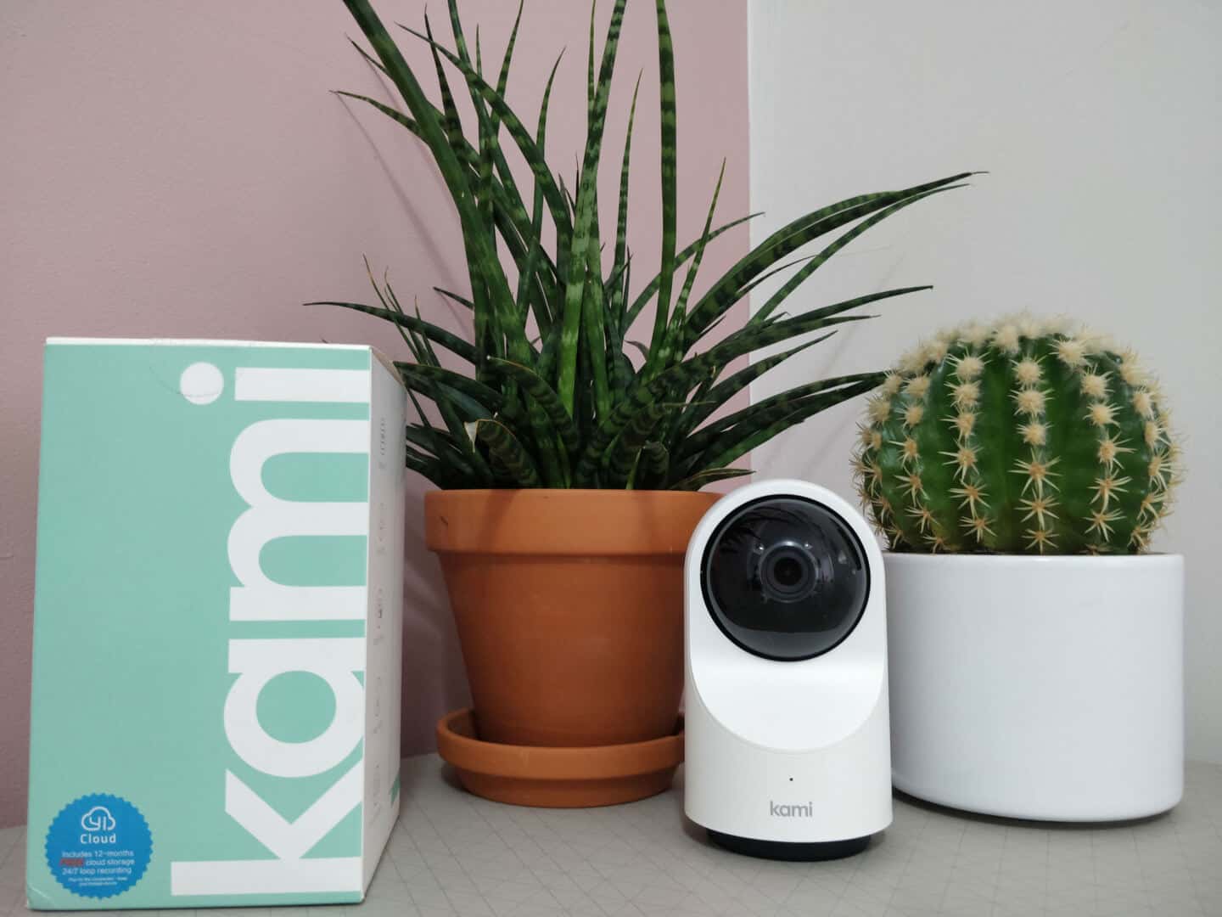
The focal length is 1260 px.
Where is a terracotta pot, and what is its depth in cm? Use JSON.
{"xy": [568, 608], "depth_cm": 41.5}
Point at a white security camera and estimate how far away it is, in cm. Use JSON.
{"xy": [787, 675], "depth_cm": 37.9}
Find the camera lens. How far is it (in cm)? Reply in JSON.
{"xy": [785, 577], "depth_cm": 38.4}
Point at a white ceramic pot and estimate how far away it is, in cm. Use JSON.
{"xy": [1039, 683], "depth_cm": 40.0}
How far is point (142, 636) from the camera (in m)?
0.341
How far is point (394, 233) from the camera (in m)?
0.520
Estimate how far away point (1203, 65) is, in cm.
49.3
